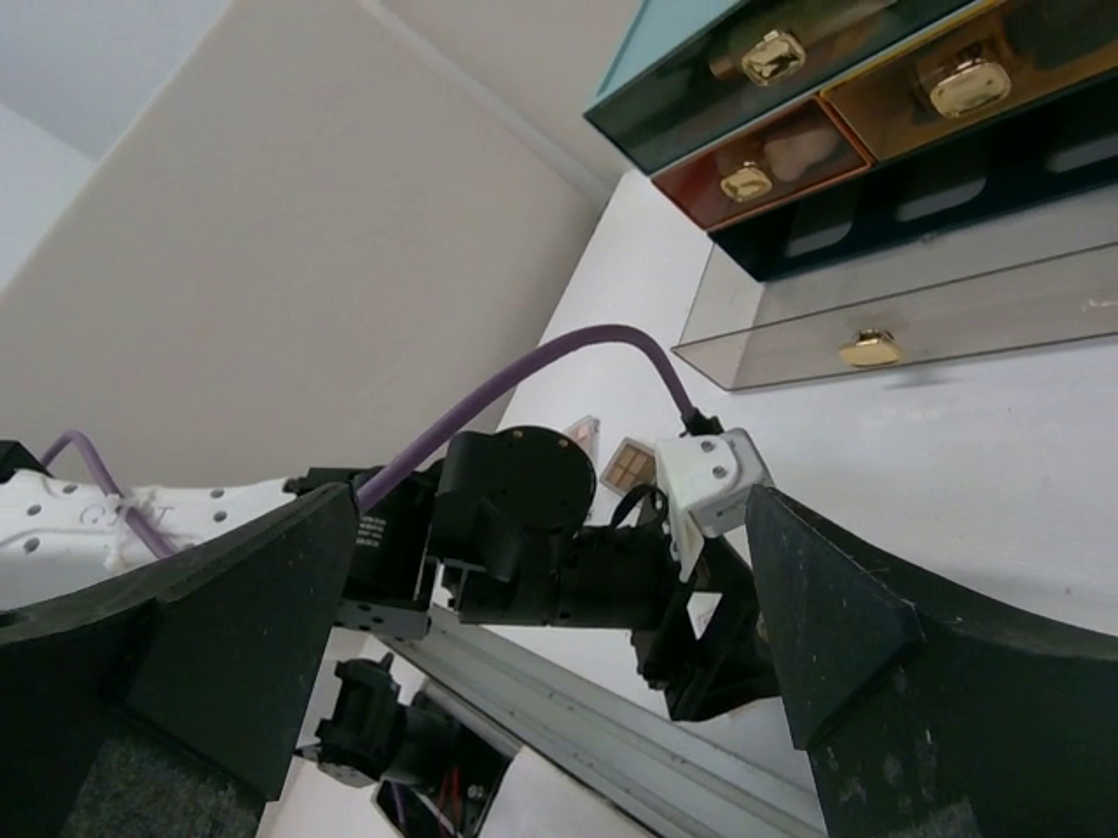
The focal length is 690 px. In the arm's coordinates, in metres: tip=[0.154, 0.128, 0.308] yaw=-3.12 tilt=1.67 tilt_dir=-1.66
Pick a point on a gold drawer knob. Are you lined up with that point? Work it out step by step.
Gold drawer knob: at (876, 348)
Where the gripper would land, going straight down: (1103, 827)
Offset right in the image ≈ 0.024 m, ignoring height (the point only appears left of the landing spot because of the viewpoint)
Offset up in the image ≈ 0.262 m
Image right, in the arm's axes = (cos(yaw), sin(yaw)) = (cos(-3.12), sin(-3.12)) = (-1.000, -0.022)
Image up, in the arm's axes = (-sin(yaw), cos(yaw)) = (0.022, -1.000)
Move = offset right × image right + offset up × image up = 0.024 × (-1.000, -0.022) + 0.262 × (0.022, -1.000) = (-0.018, -0.263) m
Goal = tip + move = (0.154, 0.128) + (-0.018, -0.263) = (0.136, -0.135) m
Length of the move = √((-0.018)² + (-0.263)²) = 0.264 m
Lined up (within 0.02 m)? 0.264 ≥ 0.02, so no
